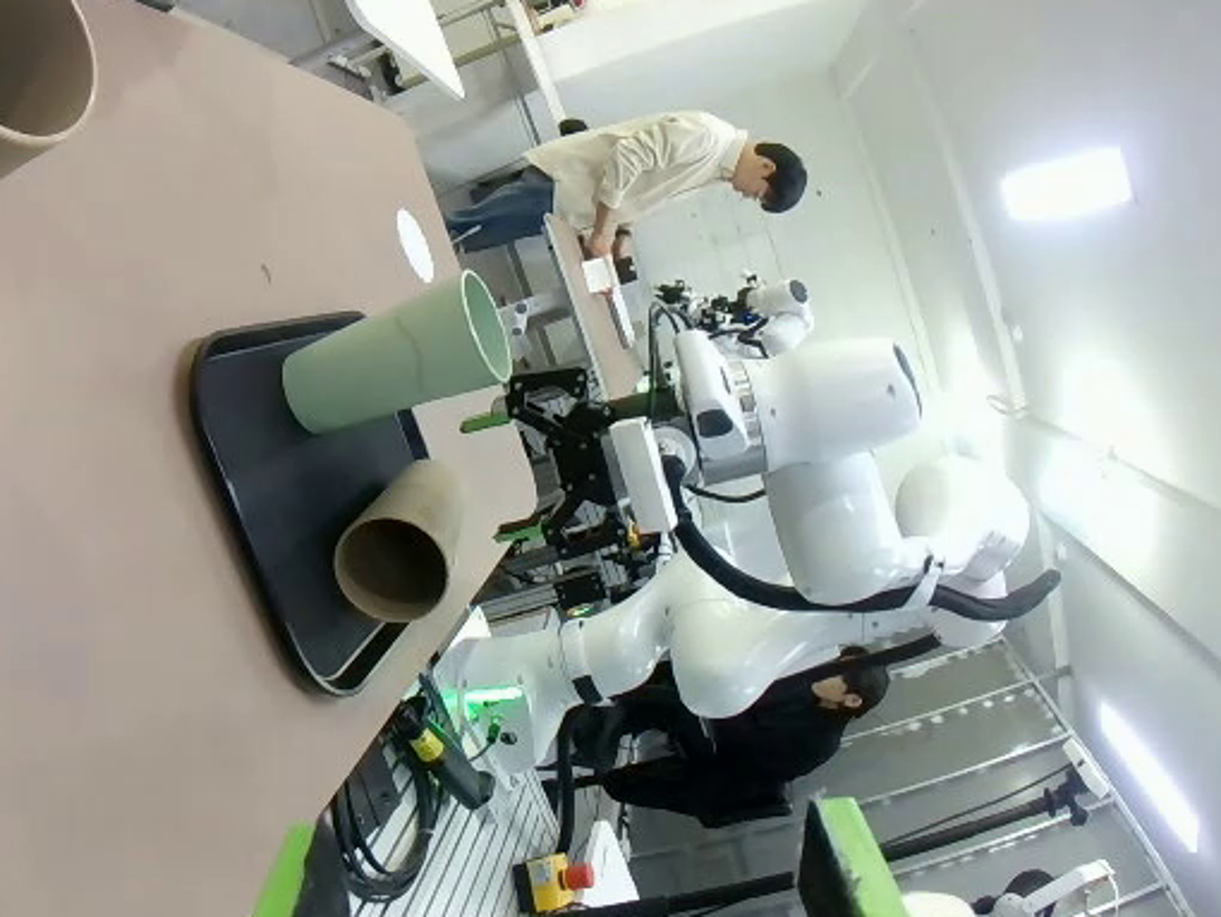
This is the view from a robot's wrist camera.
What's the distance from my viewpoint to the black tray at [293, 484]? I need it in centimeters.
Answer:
60.9
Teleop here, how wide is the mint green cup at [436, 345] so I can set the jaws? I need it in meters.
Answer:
0.071
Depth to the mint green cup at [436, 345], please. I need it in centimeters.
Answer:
58.5
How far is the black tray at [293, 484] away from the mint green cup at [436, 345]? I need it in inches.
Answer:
5.7
